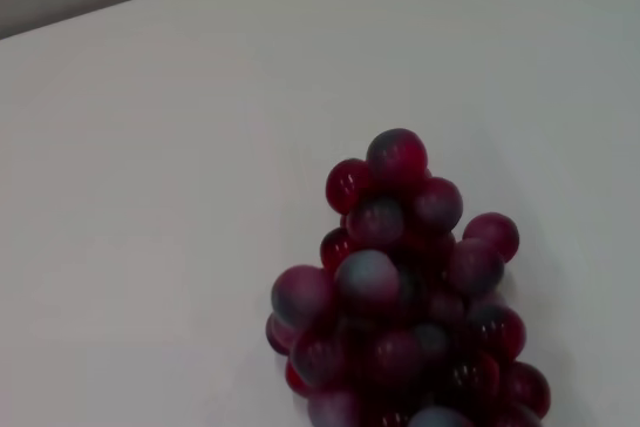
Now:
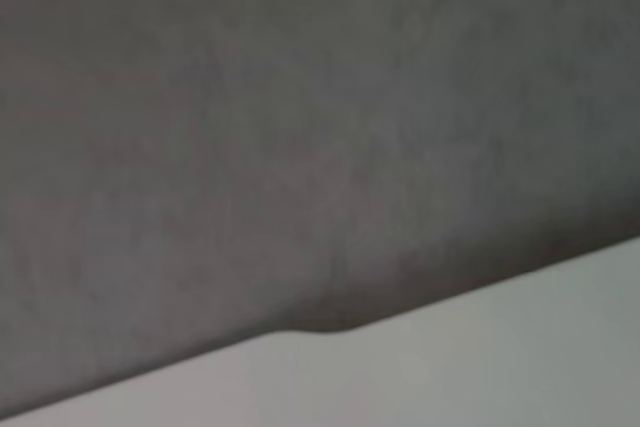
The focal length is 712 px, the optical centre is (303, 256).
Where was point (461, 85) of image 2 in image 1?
out of view
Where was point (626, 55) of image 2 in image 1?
out of view
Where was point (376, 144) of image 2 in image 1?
out of view
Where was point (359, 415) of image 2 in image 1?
[481, 6]
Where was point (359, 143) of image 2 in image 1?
out of view
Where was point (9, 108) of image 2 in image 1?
out of view
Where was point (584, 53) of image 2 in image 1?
out of view
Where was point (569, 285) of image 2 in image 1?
out of view
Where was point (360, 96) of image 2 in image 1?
out of view
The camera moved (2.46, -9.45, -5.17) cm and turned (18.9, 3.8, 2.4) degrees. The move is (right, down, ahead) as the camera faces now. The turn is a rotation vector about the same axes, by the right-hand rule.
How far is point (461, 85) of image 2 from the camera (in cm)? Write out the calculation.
Match in image 1: out of view, so can't triangulate
Estimated depth ~ 43.5 cm
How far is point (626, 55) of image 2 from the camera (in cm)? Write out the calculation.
Match in image 1: out of view, so can't triangulate
Estimated depth ~ 44.2 cm
